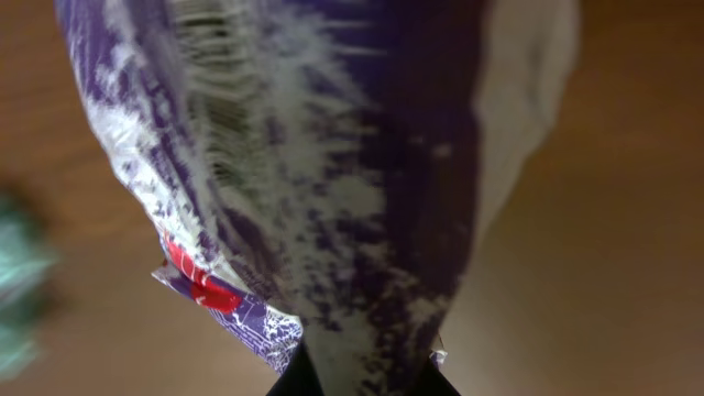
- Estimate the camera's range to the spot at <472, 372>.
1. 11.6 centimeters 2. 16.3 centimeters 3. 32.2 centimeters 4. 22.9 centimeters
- 4. 22.9 centimeters
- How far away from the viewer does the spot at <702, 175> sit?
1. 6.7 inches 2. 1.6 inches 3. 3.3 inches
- 1. 6.7 inches
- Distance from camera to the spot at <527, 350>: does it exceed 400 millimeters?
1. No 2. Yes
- 1. No
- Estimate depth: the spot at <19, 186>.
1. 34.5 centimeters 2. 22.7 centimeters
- 2. 22.7 centimeters
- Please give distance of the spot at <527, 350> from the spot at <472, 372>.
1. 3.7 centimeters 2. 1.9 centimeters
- 1. 3.7 centimeters
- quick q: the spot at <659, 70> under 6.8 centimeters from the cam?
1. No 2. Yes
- 1. No
